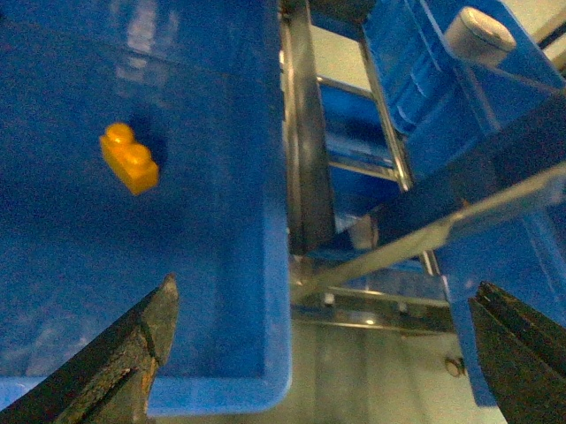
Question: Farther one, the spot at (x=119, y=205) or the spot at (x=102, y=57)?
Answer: spot at (x=102, y=57)

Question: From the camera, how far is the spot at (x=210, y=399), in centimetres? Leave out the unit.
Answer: 19.3

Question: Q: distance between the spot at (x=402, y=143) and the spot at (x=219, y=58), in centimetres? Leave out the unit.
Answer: 35.8

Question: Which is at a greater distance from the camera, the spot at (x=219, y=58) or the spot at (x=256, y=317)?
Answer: spot at (x=219, y=58)

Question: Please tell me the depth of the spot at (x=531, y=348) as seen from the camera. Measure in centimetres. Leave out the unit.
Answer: 7.8

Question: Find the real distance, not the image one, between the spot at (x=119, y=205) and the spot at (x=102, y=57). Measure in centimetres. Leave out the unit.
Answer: 22.4

